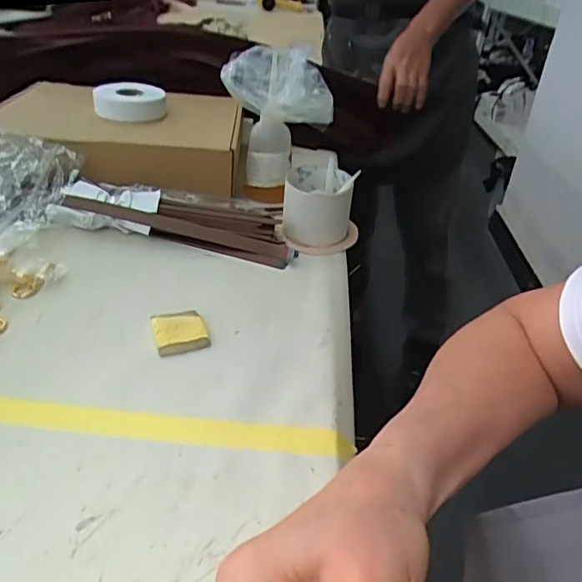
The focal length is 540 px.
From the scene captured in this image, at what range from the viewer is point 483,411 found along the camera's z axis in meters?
0.312

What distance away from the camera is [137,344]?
48.3cm

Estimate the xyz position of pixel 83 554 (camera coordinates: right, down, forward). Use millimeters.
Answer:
(-123, 156, 323)

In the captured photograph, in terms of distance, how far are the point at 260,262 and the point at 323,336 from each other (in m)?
0.145

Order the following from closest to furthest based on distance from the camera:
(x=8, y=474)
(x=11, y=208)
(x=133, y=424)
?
(x=8, y=474) < (x=133, y=424) < (x=11, y=208)

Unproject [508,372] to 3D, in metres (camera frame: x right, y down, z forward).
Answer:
(0.136, 0.051, 0.342)

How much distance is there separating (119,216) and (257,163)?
192 mm

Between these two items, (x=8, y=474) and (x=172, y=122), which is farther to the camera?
(x=172, y=122)

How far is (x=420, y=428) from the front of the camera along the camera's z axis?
27.8cm

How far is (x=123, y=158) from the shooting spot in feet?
2.164

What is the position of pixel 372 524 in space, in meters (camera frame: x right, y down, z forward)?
(0.031, 0.089, 0.208)

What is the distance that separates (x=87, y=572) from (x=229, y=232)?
393 millimetres

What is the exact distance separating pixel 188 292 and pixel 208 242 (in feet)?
0.333

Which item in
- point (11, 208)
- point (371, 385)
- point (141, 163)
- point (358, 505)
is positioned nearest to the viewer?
point (358, 505)

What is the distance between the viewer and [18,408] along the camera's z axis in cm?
41.0

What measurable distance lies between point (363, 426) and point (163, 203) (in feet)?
4.487

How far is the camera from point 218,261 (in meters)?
0.610

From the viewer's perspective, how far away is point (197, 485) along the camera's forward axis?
36.6 centimetres

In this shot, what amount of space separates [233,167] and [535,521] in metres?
0.542

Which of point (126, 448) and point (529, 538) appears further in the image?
point (126, 448)

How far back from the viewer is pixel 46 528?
33.5 centimetres

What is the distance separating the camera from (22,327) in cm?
49.7

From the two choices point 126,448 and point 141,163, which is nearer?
point 126,448
